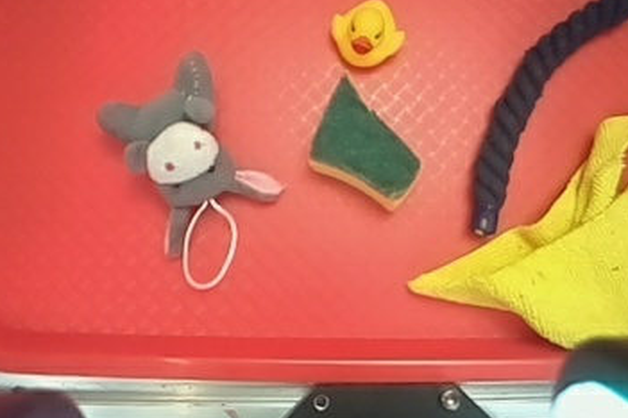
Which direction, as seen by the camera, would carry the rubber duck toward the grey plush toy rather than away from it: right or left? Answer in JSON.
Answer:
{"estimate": "left"}
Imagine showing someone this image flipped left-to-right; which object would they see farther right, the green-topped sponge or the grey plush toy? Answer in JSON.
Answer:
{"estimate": "the grey plush toy"}
